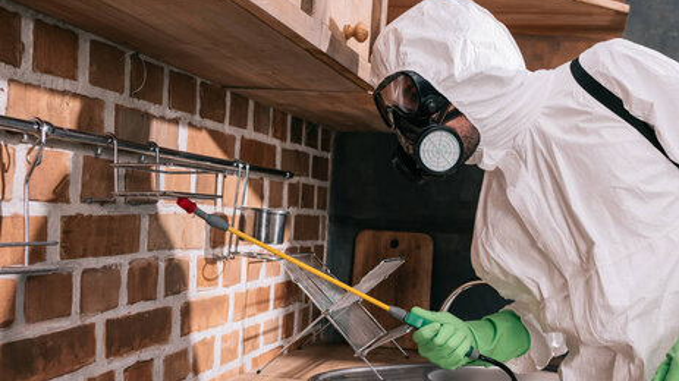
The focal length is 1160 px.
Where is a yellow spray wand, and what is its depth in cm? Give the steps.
Location: (298, 263)
Opposite edges: (178, 201), (424, 324)
Size in pixels = √((424 - 178)² + (324 - 201)²) = 275 px
Real size ≈ 46.4 cm
Distance from the camera = focal length · real size / size in pixels = 1160 · 46.4 / 275 = 195.7 cm
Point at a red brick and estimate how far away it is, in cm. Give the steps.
Location: (54, 107)
Opposite edges: (9, 95), (103, 119)
Size in pixels = √((103 - 9)² + (119 - 95)²) = 97 px
Real size ≈ 14.8 cm
Distance from the camera = focal length · real size / size in pixels = 1160 · 14.8 / 97 = 177.0 cm
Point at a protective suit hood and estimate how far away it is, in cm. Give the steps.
Location: (464, 66)
Opposite edges: (404, 13), (528, 123)
Size in pixels = √((528 - 404)² + (123 - 13)²) = 166 px
Real size ≈ 27.4 cm
Distance from the camera = focal length · real size / size in pixels = 1160 · 27.4 / 166 = 191.5 cm
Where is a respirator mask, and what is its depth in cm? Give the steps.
Location: (420, 126)
Opposite edges: (393, 74), (443, 176)
Size in pixels = √((443 - 393)² + (176 - 74)²) = 114 px
Real size ≈ 18.9 cm
Distance from the camera = focal length · real size / size in pixels = 1160 · 18.9 / 114 = 192.3 cm
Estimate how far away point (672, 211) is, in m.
1.902
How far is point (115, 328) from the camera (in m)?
1.957
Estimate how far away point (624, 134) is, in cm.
191.2
